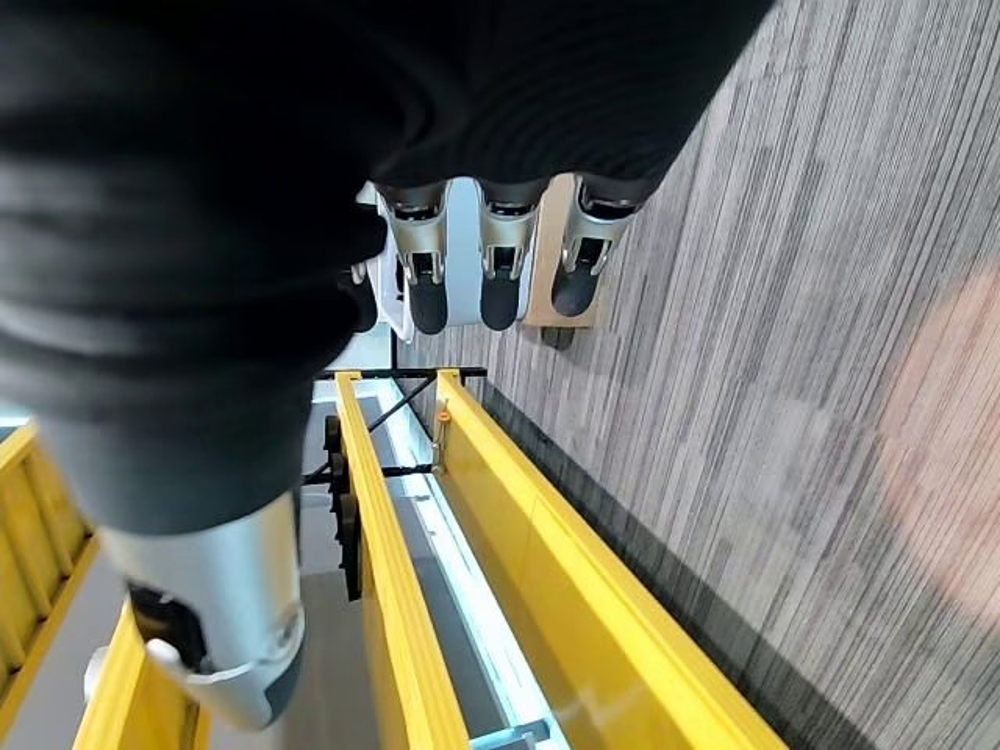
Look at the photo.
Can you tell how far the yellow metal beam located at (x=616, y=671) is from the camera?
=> about 73.3 centimeters
